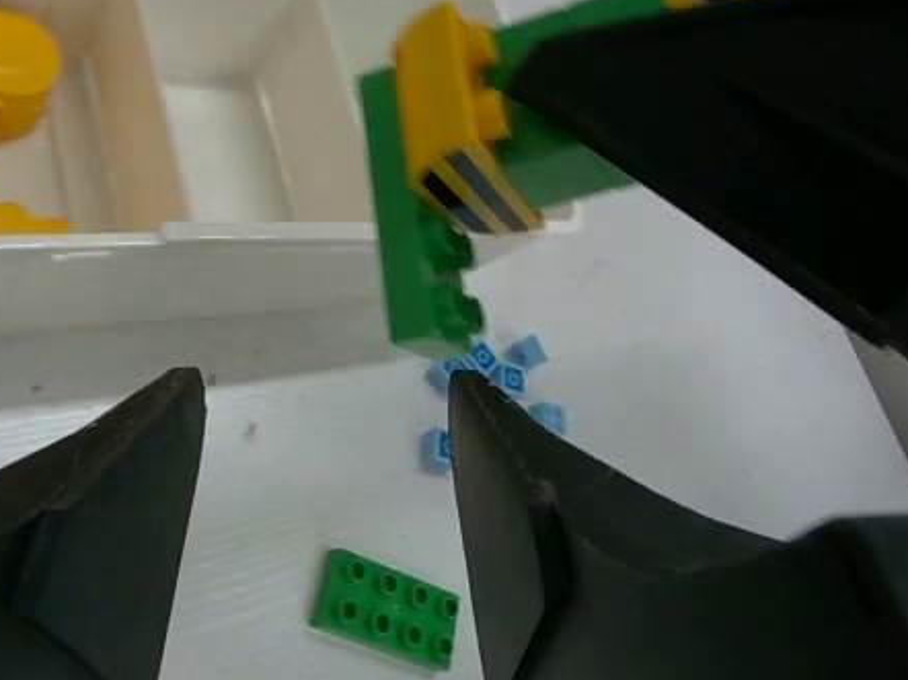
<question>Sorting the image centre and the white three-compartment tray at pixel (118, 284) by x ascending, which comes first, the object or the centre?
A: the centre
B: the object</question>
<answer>B</answer>
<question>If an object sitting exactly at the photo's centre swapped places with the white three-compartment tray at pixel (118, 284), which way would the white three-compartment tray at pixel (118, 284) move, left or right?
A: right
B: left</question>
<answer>A</answer>
